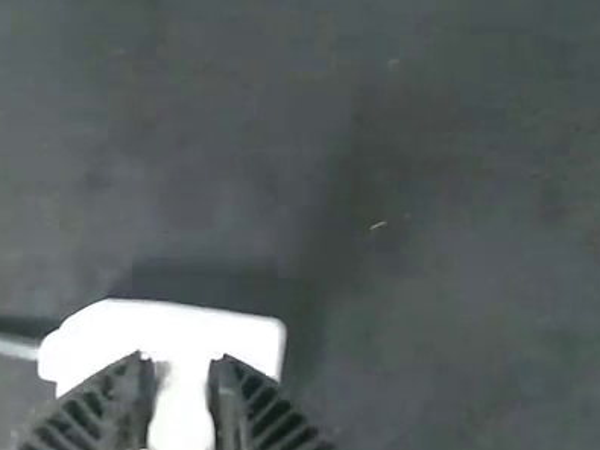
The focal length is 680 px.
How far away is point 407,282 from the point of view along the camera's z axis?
0.160 meters

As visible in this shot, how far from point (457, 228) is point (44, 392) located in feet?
0.364

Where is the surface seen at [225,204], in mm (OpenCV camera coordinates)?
(-18, -5, 162)

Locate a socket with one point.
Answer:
(161,344)

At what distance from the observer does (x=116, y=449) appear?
104 millimetres

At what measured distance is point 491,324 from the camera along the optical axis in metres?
0.160

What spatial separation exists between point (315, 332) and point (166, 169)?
2.07 inches

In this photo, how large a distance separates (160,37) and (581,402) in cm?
12.7

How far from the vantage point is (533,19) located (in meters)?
0.152

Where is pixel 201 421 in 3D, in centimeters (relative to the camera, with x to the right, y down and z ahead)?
(-1.7, 3.5, 11.8)

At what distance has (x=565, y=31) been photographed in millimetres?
152

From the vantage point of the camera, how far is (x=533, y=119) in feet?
0.506

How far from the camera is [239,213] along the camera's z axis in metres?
0.162

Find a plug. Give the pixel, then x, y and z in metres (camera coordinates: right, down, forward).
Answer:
(180, 446), at (-0.020, 0.038, 0.114)

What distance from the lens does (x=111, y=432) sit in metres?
0.103

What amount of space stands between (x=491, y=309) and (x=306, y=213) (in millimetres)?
48
